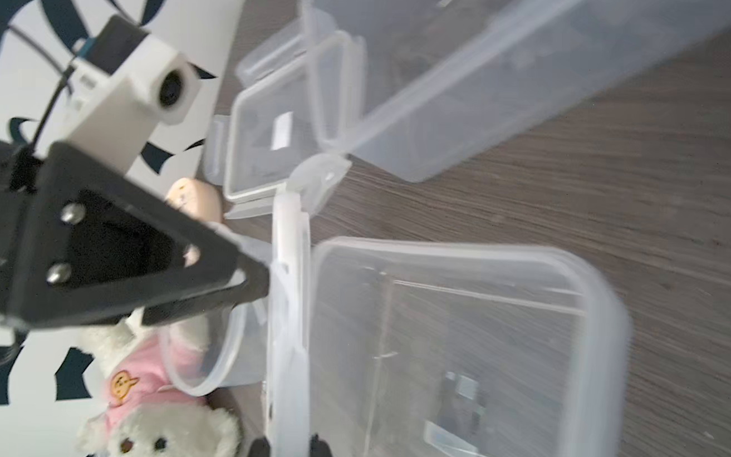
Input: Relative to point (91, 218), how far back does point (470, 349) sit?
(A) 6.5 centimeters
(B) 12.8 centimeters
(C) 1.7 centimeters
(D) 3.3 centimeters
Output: B
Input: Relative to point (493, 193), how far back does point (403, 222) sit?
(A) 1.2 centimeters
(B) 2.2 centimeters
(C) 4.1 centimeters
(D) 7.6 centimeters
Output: C
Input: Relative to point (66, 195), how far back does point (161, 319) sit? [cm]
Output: 2.7 centimeters
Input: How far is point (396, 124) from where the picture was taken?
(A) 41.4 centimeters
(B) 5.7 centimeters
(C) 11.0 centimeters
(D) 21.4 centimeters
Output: D
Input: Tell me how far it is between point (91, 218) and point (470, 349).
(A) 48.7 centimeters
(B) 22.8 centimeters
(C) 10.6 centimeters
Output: B
